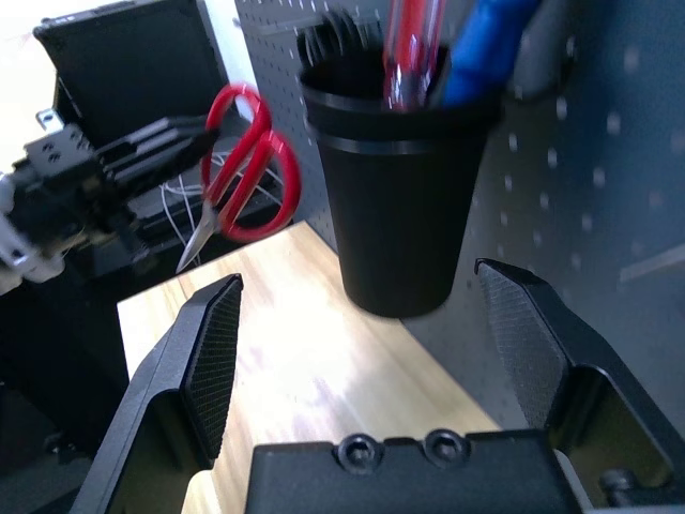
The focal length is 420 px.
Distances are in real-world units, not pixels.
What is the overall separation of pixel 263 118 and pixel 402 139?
0.108 metres

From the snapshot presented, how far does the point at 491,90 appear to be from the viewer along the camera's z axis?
17.4 cm

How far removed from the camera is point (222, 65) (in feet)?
4.083

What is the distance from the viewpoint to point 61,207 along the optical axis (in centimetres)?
23.5

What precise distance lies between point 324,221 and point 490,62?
409 millimetres

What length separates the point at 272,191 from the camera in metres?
0.844

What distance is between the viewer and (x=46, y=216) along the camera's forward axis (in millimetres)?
234

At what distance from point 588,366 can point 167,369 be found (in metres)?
0.082

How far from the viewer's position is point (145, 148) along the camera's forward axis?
0.260 m

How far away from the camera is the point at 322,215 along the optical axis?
57.1cm

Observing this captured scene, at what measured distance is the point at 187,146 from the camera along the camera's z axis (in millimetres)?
264

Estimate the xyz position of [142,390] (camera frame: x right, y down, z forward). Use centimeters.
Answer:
(-3.8, 2.6, 8.1)

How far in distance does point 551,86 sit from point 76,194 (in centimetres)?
25.1

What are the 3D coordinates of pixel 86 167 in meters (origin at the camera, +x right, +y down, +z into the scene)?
(-0.139, -0.049, 0.231)
